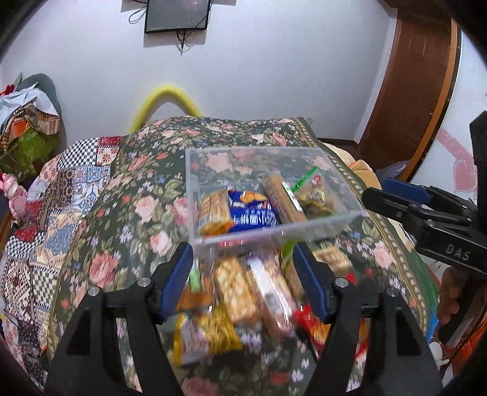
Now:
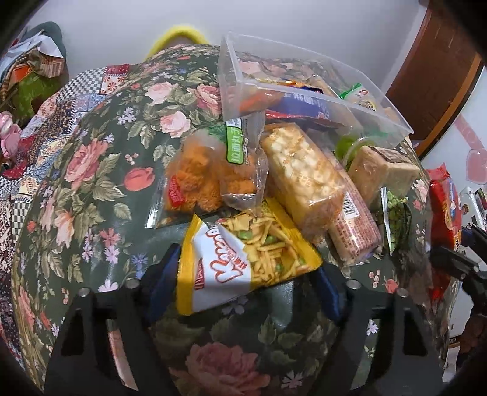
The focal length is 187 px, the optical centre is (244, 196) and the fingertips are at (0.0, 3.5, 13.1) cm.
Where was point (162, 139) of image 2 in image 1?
[153, 257]
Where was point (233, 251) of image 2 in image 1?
[199, 336]
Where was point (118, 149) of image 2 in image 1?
[125, 264]
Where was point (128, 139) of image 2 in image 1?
[131, 256]
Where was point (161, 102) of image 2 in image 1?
[148, 220]
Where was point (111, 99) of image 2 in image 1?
[109, 208]
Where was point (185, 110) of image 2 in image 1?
[166, 230]
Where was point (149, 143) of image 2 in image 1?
[145, 259]
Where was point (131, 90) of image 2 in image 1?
[123, 204]
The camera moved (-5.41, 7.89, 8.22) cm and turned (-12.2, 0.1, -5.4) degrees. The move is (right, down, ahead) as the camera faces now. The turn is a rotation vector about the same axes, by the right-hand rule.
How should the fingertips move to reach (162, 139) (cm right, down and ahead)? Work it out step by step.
Same point in image 1: (153, 257)
Lens distortion: too large to triangulate
Depth ≈ 16.7 cm
Right of the camera ≈ -8.2 cm
Down from the camera ≈ -5.7 cm
From the fingertips = (right, down, depth) − fingertips = (-8.2, -5.7, 16.7) − (0.0, 3.5, 13.1) = (-8.2, -9.2, 3.6) cm
If I closed now, would that point be between the fingertips? no
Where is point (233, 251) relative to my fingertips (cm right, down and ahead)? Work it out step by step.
Same point in image 1: (199, 336)
Lens distortion: too large to triangulate
Depth ≈ 10.3 cm
Right of the camera = (x − centre x) × depth / focal length = (233 − 244) × 10.3 / 187 = -0.6 cm
Down from the camera = (y − centre y) × depth / focal length = (251 − 196) × 10.3 / 187 = 3.0 cm
From the fingertips = (right, down, depth) − fingertips = (-0.6, 3.0, 10.3) − (0.0, 3.5, 13.1) = (-0.6, -0.5, -2.8) cm
If I closed now, would that point be between the fingertips? maybe
